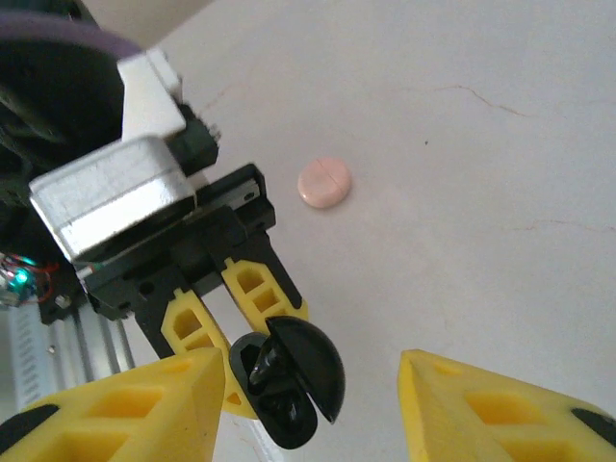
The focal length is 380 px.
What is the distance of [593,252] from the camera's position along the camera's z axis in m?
0.267

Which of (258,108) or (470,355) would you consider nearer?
(470,355)

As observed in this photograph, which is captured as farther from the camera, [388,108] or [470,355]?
[388,108]

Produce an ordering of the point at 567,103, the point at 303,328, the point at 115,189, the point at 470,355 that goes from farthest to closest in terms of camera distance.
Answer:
1. the point at 567,103
2. the point at 470,355
3. the point at 303,328
4. the point at 115,189

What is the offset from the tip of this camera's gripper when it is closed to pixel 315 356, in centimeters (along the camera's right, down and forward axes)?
(0.2, 1.4, 4.9)

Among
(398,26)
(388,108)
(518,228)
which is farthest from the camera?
(398,26)

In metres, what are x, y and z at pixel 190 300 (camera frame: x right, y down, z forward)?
(-0.049, 0.030, 0.160)

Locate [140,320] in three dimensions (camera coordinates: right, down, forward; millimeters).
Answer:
(-69, 38, 157)

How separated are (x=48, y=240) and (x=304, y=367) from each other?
387mm

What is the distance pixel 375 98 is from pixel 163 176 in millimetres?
322

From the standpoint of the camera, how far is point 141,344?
1.187ft

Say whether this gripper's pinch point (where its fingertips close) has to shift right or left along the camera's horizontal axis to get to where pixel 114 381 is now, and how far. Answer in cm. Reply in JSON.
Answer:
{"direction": "left", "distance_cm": 3.8}

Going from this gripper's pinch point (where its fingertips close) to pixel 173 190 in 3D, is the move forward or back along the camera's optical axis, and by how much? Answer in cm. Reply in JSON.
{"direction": "forward", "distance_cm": 2.1}

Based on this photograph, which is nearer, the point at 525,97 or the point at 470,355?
the point at 470,355

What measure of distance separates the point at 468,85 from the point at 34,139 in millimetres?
351

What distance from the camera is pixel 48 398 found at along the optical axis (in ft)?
0.217

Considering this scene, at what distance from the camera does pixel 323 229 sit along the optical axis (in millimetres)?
347

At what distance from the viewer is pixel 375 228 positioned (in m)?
0.330

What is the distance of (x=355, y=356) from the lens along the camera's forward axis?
0.292 m

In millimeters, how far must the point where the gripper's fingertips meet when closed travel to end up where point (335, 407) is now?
55

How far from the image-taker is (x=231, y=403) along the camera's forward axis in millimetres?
157

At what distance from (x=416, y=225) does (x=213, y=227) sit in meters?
0.200

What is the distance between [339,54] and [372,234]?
234 mm

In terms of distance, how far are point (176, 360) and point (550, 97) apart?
1.221 feet

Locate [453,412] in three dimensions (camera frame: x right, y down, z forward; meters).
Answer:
(0.025, 0.030, 0.063)

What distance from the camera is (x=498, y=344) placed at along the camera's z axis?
26.3 cm

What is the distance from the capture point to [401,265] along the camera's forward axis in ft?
1.014
